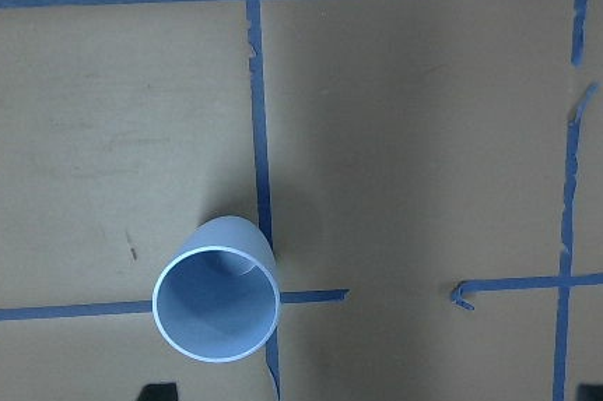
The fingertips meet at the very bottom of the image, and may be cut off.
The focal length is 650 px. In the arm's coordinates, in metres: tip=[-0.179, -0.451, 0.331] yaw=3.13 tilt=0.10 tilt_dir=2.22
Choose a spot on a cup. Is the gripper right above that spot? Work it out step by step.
Cup: at (216, 296)
Going straight down, the gripper lands at: (313, 159)
Error right in the picture ≈ -0.076 m
Error up in the picture ≈ -0.096 m
Picture right, in the arm's axes = (cos(yaw), sin(yaw)) = (cos(3.13), sin(3.13)) = (-1.000, 0.012)
Picture up, in the arm's axes = (-sin(yaw), cos(yaw)) = (-0.012, -1.000)
Move = error right · picture right + error up · picture up = -0.076 · (-1.000, 0.012) + (-0.096) · (-0.012, -1.000) = (0.077, 0.095) m
New position = tip + move = (-0.179, -0.451) + (0.077, 0.095) = (-0.102, -0.356) m
Distance to move = √(0.077² + 0.095²) = 0.122 m
Lined up (within 0.02 m)? 0.122 ≥ 0.02, so no
